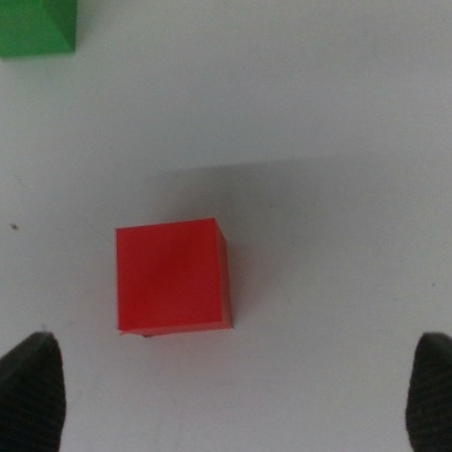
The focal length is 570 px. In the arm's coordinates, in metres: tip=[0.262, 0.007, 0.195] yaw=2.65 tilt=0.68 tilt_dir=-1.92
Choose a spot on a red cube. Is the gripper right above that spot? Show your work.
Red cube: at (173, 300)
Spot straight below the gripper: (260, 405)
Gap right in the picture ≈ -0.036 m
Gap up in the picture ≈ 0.043 m
Picture right, in the arm's axes = (cos(yaw), sin(yaw)) = (cos(2.65), sin(2.65)) = (-0.882, 0.472)
Picture up, in the arm's axes = (-sin(yaw), cos(yaw)) = (-0.472, -0.882)
Move = gap right × picture right + gap up × picture up = -0.036 × (-0.882, 0.472) + 0.043 × (-0.472, -0.882) = (0.011, -0.055) m
New position = tip + move = (0.262, 0.007) + (0.011, -0.055) = (0.273, -0.048) m
Distance to move = √(0.011² + (-0.055)²) = 0.056 m
Lined up (within 0.02 m)? 0.056 ≥ 0.02, so no
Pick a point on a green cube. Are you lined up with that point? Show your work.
Green cube: at (25, 26)
Spot straight below the gripper: (260, 405)
Gap right in the picture ≈ -0.130 m
Gap up in the picture ≈ 0.213 m
Picture right, in the arm's axes = (cos(yaw), sin(yaw)) = (cos(2.65), sin(2.65)) = (-0.882, 0.472)
Picture up, in the arm's axes = (-sin(yaw), cos(yaw)) = (-0.472, -0.882)
Move = gap right × picture right + gap up × picture up = -0.130 × (-0.882, 0.472) + 0.213 × (-0.472, -0.882) = (0.014, -0.249) m
New position = tip + move = (0.262, 0.007) + (0.014, -0.249) = (0.276, -0.242) m
Distance to move = √(0.014² + (-0.249)²) = 0.249 m
Lined up (within 0.02 m)? 0.249 ≥ 0.02, so no
